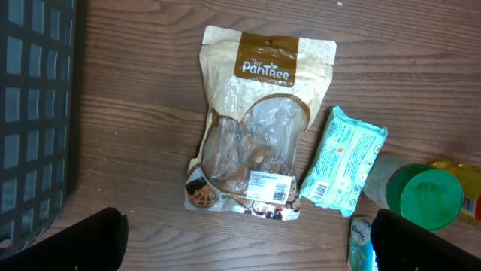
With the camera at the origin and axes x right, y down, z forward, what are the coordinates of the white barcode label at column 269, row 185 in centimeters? (3.3, 5.7, 28.5)
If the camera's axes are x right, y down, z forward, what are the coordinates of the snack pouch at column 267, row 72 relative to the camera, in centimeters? (3.0, -7.1, 27.5)
